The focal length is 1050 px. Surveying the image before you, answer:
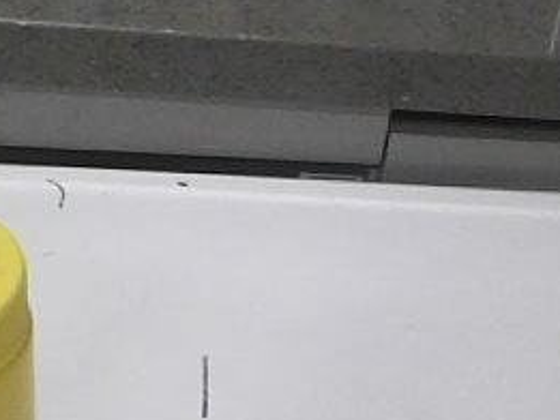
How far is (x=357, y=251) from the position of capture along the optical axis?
0.572 m

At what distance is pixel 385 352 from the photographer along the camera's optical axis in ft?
1.687

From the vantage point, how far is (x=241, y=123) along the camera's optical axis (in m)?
0.594

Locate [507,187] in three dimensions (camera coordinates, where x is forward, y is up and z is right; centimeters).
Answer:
(63.6, 1.4, 13.4)

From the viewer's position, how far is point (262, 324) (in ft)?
1.703

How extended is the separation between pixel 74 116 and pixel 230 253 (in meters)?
0.120

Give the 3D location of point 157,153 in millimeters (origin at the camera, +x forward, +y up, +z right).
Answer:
(606, 33, -71)

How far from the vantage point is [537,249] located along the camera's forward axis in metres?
0.591

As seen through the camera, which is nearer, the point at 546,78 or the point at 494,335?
the point at 494,335

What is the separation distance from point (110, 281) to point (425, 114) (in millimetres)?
207

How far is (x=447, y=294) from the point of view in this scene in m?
0.553

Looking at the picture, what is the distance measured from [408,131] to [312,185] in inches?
2.48

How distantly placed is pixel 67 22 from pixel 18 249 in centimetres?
27.6

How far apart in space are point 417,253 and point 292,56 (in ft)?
0.412

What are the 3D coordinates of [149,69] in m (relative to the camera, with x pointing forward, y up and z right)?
(0.559, 0.075, -0.070)

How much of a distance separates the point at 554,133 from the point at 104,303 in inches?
10.96

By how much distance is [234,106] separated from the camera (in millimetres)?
584

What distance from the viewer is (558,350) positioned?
0.529 meters

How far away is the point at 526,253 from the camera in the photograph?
0.586m
